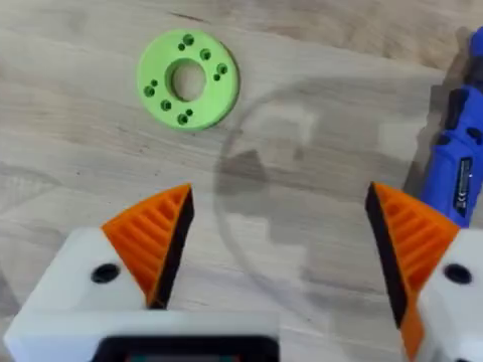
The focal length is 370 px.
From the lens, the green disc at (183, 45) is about 325 millimetres away.
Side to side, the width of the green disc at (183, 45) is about 90 millimetres.
